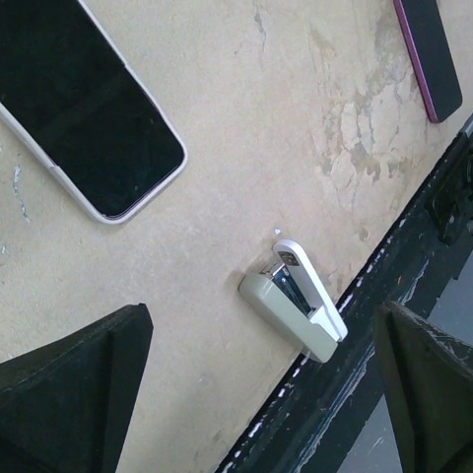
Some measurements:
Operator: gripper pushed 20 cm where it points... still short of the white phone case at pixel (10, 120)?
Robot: no
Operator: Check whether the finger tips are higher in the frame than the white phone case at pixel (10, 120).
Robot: no
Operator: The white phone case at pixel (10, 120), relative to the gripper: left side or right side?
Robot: left
